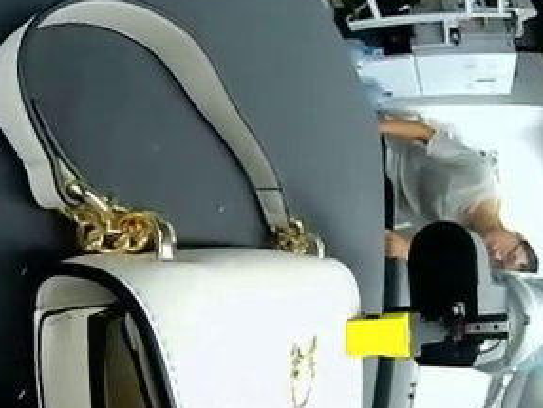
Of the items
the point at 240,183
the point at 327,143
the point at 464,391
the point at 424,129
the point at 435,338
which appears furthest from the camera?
the point at 464,391

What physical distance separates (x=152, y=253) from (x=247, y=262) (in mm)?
43

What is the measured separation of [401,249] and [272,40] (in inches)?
39.99

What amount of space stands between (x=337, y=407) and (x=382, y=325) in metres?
0.06

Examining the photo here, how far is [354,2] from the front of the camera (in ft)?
11.01

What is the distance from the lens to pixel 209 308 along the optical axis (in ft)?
0.37

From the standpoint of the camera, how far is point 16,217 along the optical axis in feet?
0.31

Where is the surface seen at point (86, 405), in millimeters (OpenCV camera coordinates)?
(-53, 58, 97)

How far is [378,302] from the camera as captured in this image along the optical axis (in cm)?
66.7

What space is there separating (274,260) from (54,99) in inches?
4.42

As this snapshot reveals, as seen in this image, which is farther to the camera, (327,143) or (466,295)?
(327,143)

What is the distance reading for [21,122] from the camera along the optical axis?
8.9cm

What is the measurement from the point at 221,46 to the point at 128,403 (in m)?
0.19

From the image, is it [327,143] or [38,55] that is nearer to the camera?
[38,55]

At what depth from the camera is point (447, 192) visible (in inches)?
54.67

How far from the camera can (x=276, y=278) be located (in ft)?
0.53

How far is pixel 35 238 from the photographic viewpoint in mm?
101

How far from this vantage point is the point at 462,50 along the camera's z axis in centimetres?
348.6

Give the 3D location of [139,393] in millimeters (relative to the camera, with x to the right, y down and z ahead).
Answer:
(-35, 51, 95)

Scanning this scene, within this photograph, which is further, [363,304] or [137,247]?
[363,304]

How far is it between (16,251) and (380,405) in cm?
112.6

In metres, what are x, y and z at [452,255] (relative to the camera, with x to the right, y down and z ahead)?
(0.147, 0.034, 0.299)

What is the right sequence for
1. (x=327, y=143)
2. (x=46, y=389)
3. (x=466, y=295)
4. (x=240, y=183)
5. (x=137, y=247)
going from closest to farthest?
(x=46, y=389) → (x=137, y=247) → (x=240, y=183) → (x=466, y=295) → (x=327, y=143)
